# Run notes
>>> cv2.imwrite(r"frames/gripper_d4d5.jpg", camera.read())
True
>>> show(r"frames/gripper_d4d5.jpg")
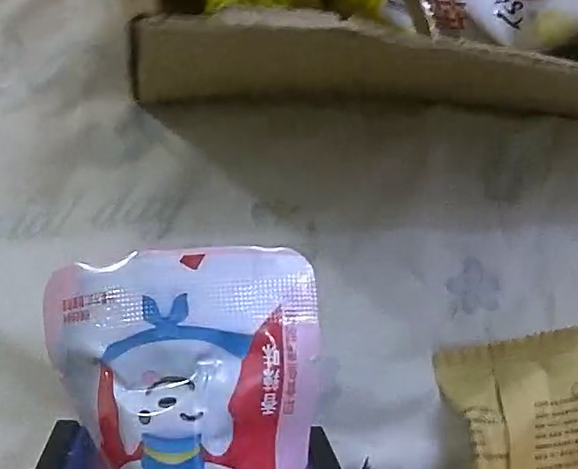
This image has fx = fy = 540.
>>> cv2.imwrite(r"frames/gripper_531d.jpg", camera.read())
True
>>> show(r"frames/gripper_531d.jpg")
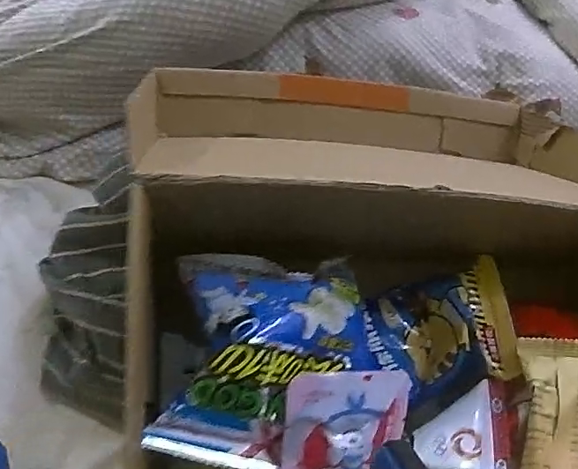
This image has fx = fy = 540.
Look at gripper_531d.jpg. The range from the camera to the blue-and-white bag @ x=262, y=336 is 0.214 m.
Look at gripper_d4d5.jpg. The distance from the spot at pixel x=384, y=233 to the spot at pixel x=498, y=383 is 0.064 m.
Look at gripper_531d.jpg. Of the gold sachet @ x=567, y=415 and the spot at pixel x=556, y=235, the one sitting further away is the spot at pixel x=556, y=235.
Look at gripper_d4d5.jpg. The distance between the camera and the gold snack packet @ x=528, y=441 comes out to 0.153 m.
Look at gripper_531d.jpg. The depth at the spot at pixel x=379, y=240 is 0.277 m.
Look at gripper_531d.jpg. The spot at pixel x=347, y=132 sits 0.392 m from the camera.
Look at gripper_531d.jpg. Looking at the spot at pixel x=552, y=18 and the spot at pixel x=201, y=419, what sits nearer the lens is the spot at pixel x=201, y=419.
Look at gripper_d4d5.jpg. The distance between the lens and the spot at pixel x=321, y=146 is 0.191 m.
